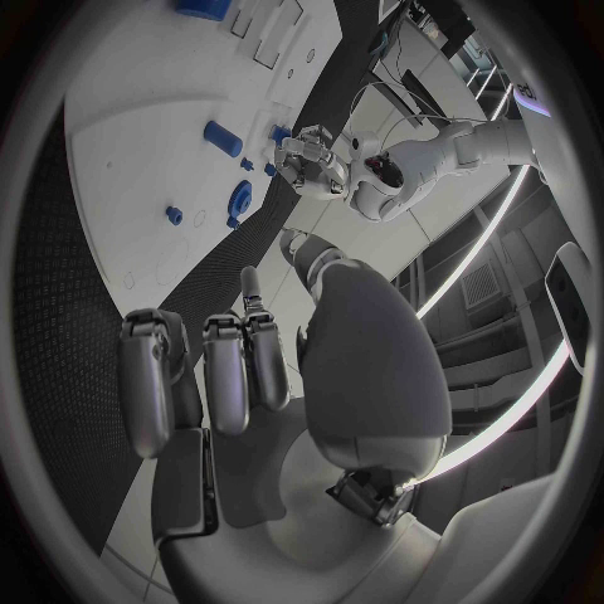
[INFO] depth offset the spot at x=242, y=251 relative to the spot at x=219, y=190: 34.2 cm
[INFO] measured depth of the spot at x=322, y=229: 166.0 cm
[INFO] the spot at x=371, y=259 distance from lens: 159.7 cm
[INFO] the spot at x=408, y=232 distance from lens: 133.4 cm
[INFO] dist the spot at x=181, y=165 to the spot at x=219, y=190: 10.4 cm
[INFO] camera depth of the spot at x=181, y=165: 12.3 cm
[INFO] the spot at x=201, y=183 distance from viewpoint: 17.1 cm
